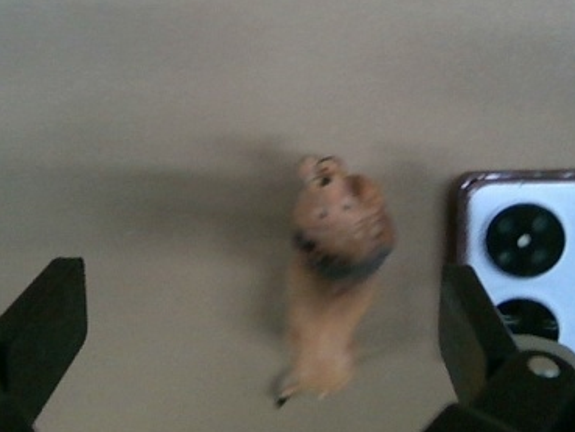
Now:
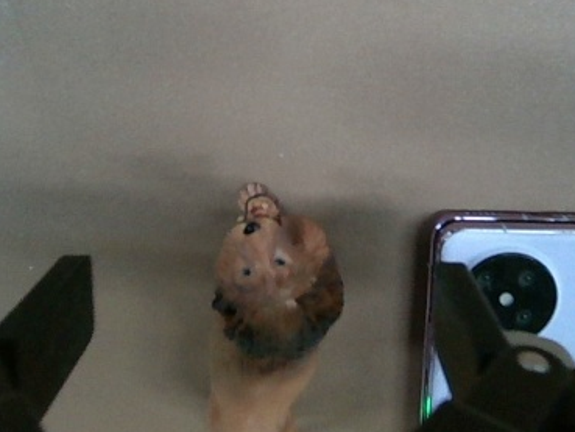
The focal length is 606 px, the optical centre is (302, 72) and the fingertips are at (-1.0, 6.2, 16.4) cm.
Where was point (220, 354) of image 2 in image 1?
[299, 286]
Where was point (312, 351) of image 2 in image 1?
[372, 278]
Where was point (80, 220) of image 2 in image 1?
[165, 193]
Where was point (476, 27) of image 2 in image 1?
[490, 19]
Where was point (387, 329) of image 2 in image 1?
[427, 270]
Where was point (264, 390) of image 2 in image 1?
[334, 311]
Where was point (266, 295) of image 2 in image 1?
[339, 231]
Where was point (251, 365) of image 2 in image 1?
[325, 291]
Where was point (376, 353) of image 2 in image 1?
[418, 292]
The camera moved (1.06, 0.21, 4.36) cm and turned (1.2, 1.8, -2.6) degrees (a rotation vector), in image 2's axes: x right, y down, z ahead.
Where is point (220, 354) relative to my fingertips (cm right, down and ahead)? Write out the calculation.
Same point in image 1: (299, 286)
Lens distortion: small
With the camera's turn undone = (299, 286) rotated by (-1.2, -1.8, 2.6) degrees = (270, 300)
Parallax in y = 300 − 354 = -54 px
Pixels from centre = 300 − 72 = 228 px
Depth = (focal length × move down − pixels from centre × move ahead) / parallax = (606 × 0.21 − 228 × 4.36) / (-54) = (127.26 − 994.08) / (-54) = -866.82 / (-54) = 16.1 cm
Right of the camera = (x − centre x) × depth / focal length = (220 − 302) × 16.1 / 606 = -2.2 cm
Down from the camera = (y − centre y) × depth / focal length = (354 − 72) × 16.1 / 606 = 7.5 cm
Offset = (right, down, depth) − fingertips = (-2.2, 7.5, 16.1) − (-1.0, 6.2, 16.4) = (-1.2, 1.3, -0.3) cm
Between the fingers? maybe
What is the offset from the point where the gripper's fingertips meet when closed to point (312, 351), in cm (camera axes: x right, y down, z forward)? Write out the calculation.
Same point in image 1: (372, 278)
Lens distortion: small
With the camera's turn undone = (372, 278) rotated by (-1.2, -1.8, 2.6) degrees = (343, 294)
Parallax in y = 294 − 351 = -57 px
Pixels from centre = 294 − 72 = 222 px
Depth = (focal length × move down − pixels from centre × move ahead) / parallax = (606 × 0.21 − 222 × 4.36) / (-57) = (127.26 − 967.92) / (-57) = -840.66 / (-57) = 14.7 cm
Right of the camera = (x − centre x) × depth / focal length = (312 − 302) × 14.7 / 606 = 0.2 cm
Down from the camera = (y − centre y) × depth / focal length = (351 − 72) × 14.7 / 606 = 6.8 cm
Offset = (right, down, depth) − fingertips = (0.2, 6.8, 14.7) − (-1.0, 6.2, 16.4) = (1.2, 0.6, -1.7) cm
Between the fingers? yes
